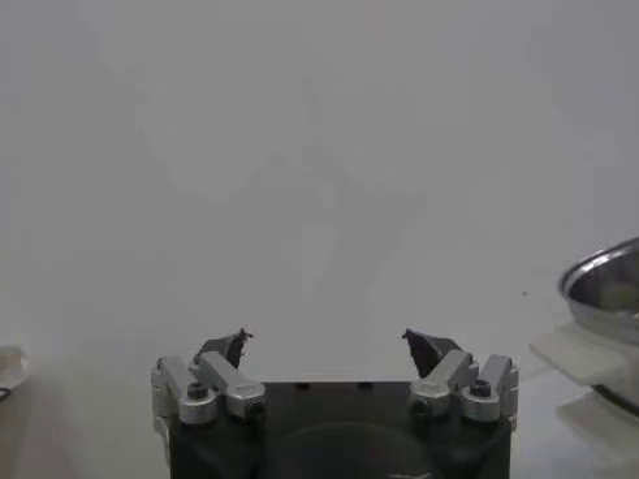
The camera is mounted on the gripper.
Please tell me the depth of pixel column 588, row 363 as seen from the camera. Approximately 292mm
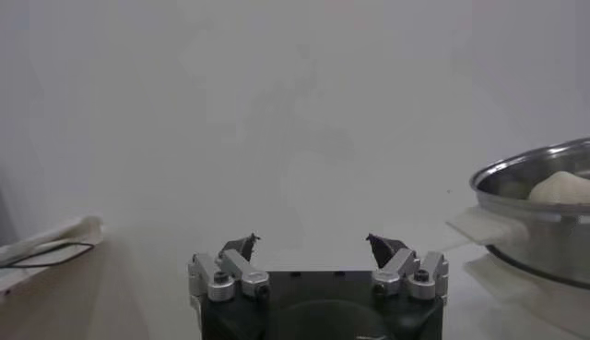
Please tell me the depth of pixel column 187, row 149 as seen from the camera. Approximately 640mm
